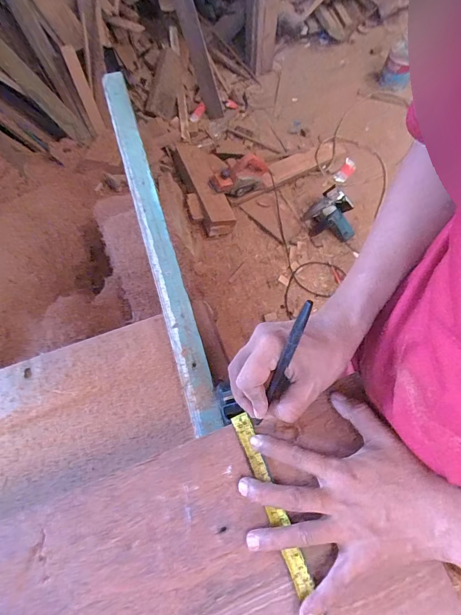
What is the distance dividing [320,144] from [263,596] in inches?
87.54

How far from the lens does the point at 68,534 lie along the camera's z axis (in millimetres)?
315

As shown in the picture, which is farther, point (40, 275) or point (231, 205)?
point (231, 205)

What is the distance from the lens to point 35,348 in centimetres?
68.7

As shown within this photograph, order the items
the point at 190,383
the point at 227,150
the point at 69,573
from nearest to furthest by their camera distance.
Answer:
the point at 69,573 → the point at 190,383 → the point at 227,150

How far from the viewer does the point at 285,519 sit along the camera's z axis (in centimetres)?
31.9

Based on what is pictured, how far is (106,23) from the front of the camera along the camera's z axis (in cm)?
155.5

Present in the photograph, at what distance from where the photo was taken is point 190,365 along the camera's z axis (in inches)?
18.11

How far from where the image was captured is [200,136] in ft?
6.635

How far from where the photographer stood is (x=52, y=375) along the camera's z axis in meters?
0.472

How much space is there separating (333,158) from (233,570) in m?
2.121

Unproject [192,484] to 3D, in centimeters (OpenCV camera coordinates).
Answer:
(-3.6, 16.8, 33.1)

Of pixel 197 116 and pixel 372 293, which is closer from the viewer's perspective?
pixel 372 293

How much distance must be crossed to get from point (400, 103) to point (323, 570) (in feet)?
9.244

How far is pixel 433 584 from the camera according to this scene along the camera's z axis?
0.302 metres

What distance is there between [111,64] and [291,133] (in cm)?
107.7

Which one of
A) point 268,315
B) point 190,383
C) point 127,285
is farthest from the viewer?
point 268,315

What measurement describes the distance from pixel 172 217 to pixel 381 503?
1331mm

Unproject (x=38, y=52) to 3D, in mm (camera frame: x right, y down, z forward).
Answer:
(-821, -1091, 1497)

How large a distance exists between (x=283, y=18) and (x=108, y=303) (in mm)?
2491

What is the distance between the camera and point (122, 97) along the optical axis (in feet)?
2.198

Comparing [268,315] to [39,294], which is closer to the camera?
[39,294]

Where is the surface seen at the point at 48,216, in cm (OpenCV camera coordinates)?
(-48.4, -24.2, 93.0)
